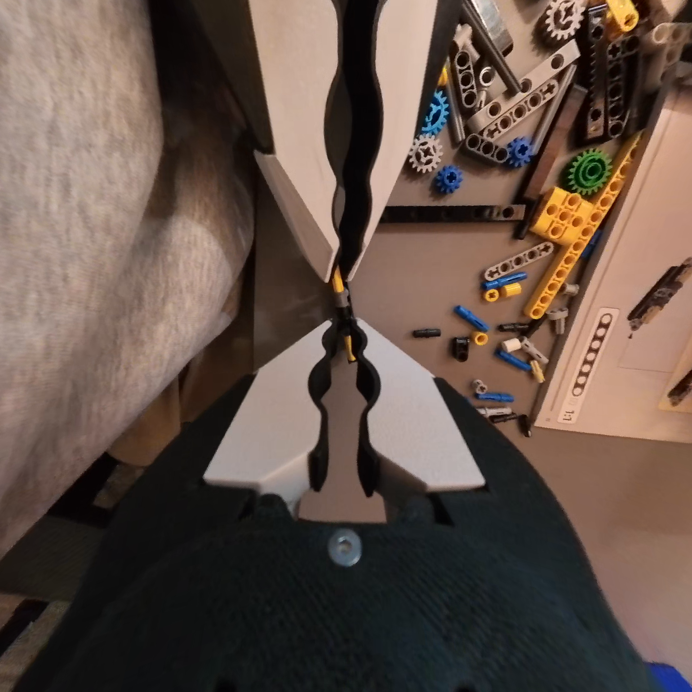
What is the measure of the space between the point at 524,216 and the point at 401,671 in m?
0.191

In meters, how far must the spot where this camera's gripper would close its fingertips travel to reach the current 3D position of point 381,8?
0.108

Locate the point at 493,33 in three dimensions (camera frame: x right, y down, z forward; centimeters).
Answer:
(6.8, -14.5, 13.4)

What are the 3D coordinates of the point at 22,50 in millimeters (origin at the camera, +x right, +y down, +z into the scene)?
(-68, -62, 61)

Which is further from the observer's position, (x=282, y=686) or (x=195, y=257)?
(x=195, y=257)

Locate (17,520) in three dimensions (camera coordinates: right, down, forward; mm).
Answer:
(-106, 56, 93)

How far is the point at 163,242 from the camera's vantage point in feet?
0.390

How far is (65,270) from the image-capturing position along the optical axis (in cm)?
7.1

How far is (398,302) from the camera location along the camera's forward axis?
0.588 feet

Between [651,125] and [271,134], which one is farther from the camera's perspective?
[651,125]

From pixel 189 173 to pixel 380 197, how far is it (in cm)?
8.1

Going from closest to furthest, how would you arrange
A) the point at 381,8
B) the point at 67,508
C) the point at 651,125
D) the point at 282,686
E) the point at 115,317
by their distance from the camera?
the point at 282,686 → the point at 381,8 → the point at 115,317 → the point at 651,125 → the point at 67,508

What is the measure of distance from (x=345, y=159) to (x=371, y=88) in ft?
0.083

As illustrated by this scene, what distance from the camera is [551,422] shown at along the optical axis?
0.197 meters

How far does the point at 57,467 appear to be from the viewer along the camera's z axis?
0.324ft

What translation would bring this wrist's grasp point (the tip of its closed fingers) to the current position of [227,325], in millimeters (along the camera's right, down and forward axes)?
(-79, 1, 41)

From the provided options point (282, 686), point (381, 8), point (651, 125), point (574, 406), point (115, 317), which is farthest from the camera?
point (574, 406)

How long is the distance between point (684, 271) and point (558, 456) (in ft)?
0.449

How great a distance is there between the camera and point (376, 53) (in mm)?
89

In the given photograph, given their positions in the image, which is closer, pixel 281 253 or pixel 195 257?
pixel 195 257

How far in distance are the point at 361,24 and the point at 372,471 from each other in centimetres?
12.9

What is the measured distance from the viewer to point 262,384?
0.091m

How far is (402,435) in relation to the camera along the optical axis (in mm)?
75

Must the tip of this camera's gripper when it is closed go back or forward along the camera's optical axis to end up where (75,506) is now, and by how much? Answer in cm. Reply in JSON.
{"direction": "forward", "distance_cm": 7.9}

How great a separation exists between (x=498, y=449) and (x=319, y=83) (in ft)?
0.372

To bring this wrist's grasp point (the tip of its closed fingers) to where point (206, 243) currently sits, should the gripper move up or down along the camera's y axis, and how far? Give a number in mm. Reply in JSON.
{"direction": "up", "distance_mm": 31}

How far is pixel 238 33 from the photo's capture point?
71 millimetres
